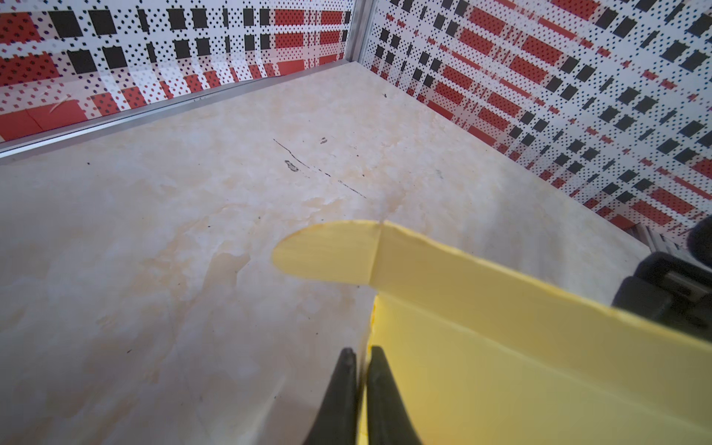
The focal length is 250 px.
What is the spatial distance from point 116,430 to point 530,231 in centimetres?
48.1

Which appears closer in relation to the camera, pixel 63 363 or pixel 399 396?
pixel 399 396

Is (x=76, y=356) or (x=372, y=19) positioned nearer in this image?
(x=76, y=356)

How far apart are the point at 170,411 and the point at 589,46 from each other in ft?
2.323

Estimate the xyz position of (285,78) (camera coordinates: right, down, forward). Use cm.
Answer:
(-13.8, -24.0, 45.6)

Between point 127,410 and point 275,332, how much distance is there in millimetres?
91

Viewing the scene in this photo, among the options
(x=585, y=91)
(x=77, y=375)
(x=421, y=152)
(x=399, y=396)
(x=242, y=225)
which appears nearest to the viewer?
(x=399, y=396)

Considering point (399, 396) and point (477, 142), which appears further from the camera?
point (477, 142)

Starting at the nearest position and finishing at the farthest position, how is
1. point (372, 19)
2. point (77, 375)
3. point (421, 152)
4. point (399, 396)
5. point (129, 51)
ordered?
point (399, 396), point (77, 375), point (129, 51), point (421, 152), point (372, 19)

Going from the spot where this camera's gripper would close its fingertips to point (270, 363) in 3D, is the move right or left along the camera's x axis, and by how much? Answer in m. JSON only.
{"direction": "left", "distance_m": 0.067}

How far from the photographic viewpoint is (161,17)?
0.306 metres

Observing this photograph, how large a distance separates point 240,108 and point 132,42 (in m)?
0.127

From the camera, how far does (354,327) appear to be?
22.1cm

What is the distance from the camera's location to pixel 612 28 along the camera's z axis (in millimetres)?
413

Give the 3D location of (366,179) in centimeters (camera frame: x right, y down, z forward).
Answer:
(0.7, -5.2, 34.7)

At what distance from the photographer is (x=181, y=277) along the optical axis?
0.203 metres

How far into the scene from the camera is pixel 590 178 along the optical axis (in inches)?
21.03

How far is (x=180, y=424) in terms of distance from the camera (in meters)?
0.154

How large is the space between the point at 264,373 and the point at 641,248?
658 mm

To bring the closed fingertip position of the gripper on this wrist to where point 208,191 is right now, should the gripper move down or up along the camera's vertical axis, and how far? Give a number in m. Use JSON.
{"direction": "up", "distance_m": 0.078}

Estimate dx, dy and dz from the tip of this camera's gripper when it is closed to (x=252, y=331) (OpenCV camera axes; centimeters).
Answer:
(-8.4, 3.1, 10.2)

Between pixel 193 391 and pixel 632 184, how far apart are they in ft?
2.492

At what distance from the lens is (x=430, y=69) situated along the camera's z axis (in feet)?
1.898

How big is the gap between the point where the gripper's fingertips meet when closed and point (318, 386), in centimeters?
11.8

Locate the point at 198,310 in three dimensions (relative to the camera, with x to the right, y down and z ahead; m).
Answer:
(-0.126, 0.066, 0.194)

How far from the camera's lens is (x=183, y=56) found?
1.157 ft

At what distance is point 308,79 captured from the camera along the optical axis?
46.9 cm
